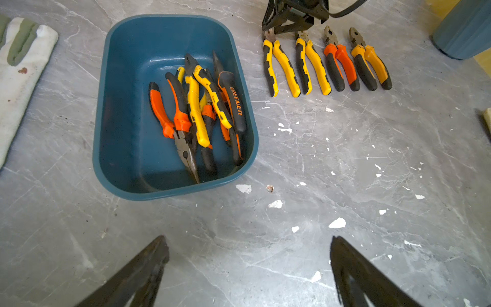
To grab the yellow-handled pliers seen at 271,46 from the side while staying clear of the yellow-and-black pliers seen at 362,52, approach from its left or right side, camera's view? left
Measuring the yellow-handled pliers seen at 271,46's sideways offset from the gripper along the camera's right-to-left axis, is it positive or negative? negative
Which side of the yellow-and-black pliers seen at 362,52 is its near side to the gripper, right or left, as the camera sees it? left
